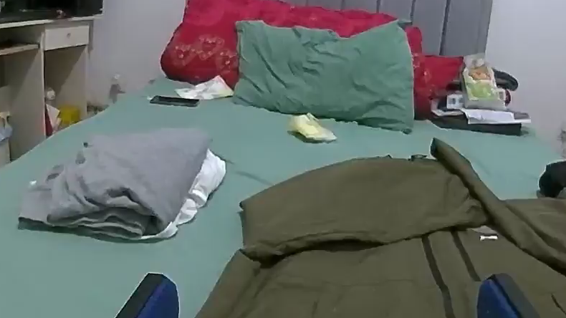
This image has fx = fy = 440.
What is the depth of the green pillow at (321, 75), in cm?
150.8
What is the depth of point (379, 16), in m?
1.74
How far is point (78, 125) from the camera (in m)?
1.00
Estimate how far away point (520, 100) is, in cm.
223.2
